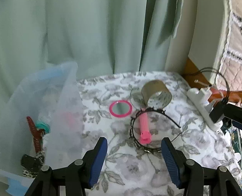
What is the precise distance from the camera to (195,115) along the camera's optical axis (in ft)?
1.12

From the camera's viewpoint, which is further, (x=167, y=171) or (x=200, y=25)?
(x=200, y=25)

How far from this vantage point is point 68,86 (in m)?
0.24

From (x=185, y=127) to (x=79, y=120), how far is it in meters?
0.32

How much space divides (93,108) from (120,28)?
290mm

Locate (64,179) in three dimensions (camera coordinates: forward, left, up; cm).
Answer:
(6.2, 4.2, -5.5)

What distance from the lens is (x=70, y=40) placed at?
0.36 metres

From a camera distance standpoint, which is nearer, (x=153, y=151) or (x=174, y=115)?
(x=153, y=151)

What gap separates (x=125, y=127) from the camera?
33.3cm

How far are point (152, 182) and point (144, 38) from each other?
0.47 metres

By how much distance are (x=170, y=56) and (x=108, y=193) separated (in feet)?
1.80

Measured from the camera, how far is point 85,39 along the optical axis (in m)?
0.38

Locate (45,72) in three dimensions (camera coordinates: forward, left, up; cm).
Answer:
(32.0, 24.6, 8.6)

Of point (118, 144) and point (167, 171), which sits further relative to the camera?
point (118, 144)

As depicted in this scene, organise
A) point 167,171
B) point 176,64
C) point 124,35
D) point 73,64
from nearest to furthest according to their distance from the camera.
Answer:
point 167,171 → point 73,64 → point 124,35 → point 176,64

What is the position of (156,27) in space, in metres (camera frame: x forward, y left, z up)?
(0.362, -0.119, 0.260)

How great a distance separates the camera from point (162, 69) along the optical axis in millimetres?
535

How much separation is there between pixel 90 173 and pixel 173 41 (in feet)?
1.70

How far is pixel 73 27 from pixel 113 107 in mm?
312

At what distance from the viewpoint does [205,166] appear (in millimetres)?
218

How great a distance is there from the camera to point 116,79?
51.3 centimetres

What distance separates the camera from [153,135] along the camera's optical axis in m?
0.31

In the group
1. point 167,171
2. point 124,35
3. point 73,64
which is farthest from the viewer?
point 124,35
